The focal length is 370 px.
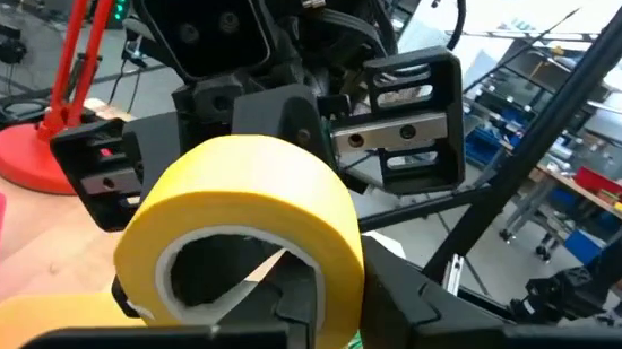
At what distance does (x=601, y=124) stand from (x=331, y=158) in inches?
234.07

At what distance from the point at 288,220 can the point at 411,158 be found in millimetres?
105

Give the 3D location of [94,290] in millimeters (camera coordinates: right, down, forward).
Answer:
(-223, 120, 364)

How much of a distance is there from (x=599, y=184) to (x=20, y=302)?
4.886 meters

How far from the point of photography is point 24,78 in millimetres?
2069

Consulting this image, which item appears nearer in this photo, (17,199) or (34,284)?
(34,284)

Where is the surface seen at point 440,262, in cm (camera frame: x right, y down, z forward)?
(23.5, 16.1, 67.0)

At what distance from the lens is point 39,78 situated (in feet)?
6.847

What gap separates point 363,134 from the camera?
0.147 metres

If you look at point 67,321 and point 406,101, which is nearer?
point 406,101

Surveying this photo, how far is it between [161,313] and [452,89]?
0.124 meters

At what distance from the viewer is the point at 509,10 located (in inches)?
177.70

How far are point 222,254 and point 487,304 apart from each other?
2.586 ft

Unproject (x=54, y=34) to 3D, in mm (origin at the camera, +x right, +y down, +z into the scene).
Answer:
(-1450, -795, 2018)

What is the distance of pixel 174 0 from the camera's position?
0.142 meters

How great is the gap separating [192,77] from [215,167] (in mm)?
98

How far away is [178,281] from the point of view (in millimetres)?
89

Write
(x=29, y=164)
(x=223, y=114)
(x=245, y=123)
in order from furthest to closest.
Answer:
(x=29, y=164) > (x=223, y=114) > (x=245, y=123)

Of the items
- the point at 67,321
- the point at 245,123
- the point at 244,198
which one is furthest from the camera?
the point at 67,321

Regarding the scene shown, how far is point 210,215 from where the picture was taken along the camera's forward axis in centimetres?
7.4

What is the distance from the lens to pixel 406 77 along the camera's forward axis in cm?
14.7

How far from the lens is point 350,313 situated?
0.280ft

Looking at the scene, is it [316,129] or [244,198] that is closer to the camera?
[244,198]
